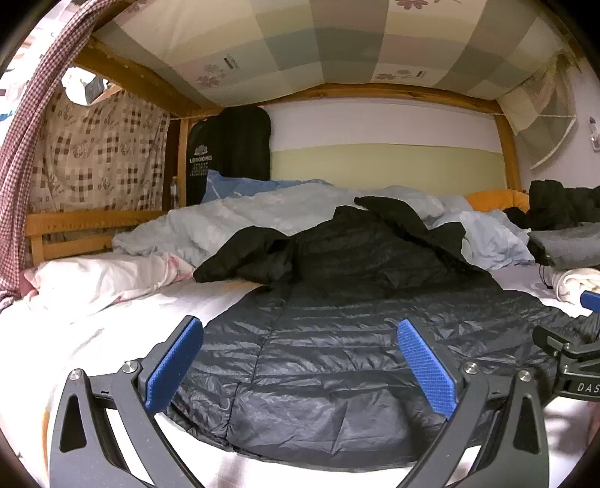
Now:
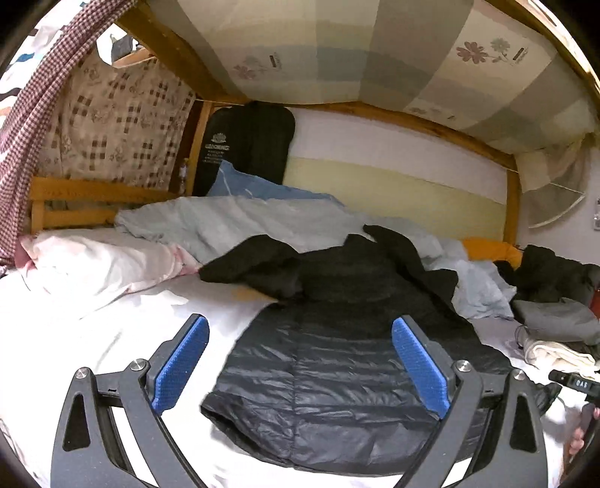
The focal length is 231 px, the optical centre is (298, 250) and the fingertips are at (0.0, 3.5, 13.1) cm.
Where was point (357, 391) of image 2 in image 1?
[336, 356]
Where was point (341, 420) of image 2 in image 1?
[302, 390]
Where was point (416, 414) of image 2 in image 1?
[411, 379]
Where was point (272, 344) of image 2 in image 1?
[247, 320]
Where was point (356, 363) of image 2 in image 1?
[342, 327]
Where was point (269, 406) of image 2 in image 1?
[220, 377]
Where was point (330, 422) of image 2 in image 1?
[285, 392]
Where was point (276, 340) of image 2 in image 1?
[253, 316]
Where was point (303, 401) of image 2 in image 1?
[264, 372]
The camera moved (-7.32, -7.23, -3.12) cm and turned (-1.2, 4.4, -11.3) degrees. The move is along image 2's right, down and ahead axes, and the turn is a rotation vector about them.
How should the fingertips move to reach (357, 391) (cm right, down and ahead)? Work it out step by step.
Same point in image 1: (336, 356)
Lens distortion: too large to triangulate
Depth by eye ≈ 24.3 cm
Right of the camera ≈ 7.4 cm
Down from the camera ≈ 17.5 cm
Offset = (right, down, depth) - fingertips = (7.4, 17.5, 24.3) - (0.0, 3.5, 13.1) = (7.4, 14.0, 11.2) cm
Would the fingertips close on that exact spot? no
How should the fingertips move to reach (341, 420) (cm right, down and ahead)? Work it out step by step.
Same point in image 1: (302, 390)
Lens distortion: too large to triangulate
Depth by eye ≈ 18.3 cm
Right of the camera ≈ 4.3 cm
Down from the camera ≈ 17.1 cm
Offset = (right, down, depth) - fingertips = (4.3, 17.1, 18.3) - (0.0, 3.5, 13.1) = (4.3, 13.6, 5.2) cm
Would the fingertips close on that exact spot? no
